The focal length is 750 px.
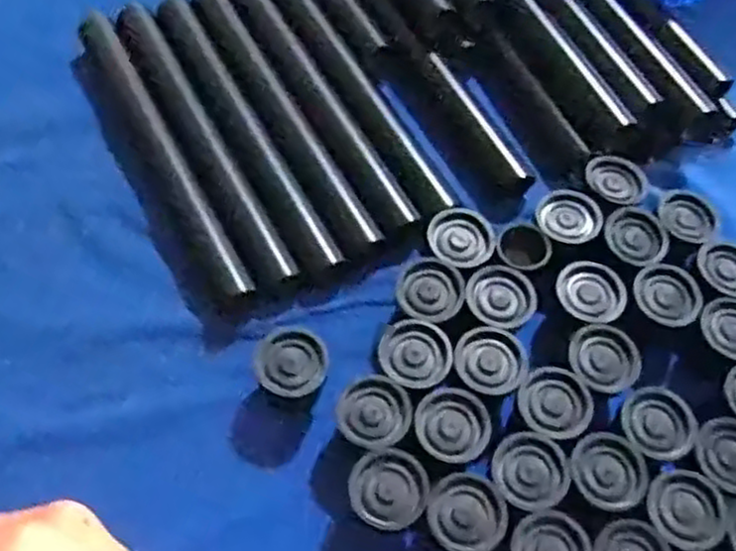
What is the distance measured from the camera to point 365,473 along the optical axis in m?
0.344

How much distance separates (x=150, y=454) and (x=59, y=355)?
0.241 ft

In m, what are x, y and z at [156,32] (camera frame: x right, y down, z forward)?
(-0.134, -0.154, 0.475)

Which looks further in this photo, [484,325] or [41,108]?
[41,108]

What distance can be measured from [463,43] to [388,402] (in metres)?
0.249

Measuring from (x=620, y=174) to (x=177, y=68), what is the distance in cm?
27.3

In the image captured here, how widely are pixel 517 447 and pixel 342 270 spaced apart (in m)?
0.128

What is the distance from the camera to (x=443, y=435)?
0.351 m

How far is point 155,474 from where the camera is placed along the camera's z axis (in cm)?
36.7

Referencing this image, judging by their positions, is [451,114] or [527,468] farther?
[451,114]

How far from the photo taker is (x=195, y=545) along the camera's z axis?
0.357 m

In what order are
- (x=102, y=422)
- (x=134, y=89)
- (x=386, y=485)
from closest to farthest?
(x=386, y=485) → (x=102, y=422) → (x=134, y=89)

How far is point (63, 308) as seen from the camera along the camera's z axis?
40.1cm

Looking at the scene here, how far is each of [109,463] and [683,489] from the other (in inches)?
10.73

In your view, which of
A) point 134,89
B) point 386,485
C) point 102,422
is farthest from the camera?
point 134,89

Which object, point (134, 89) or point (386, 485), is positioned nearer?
point (386, 485)

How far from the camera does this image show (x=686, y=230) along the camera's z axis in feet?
1.342

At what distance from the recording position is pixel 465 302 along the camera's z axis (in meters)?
0.383

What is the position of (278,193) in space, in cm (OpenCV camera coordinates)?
(-5.0, -4.6, 42.1)

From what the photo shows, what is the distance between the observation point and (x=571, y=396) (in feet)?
1.194

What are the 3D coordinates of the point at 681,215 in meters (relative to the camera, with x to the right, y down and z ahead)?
(0.173, -0.033, 0.415)

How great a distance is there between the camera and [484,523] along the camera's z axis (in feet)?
1.093

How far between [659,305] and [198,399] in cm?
24.1
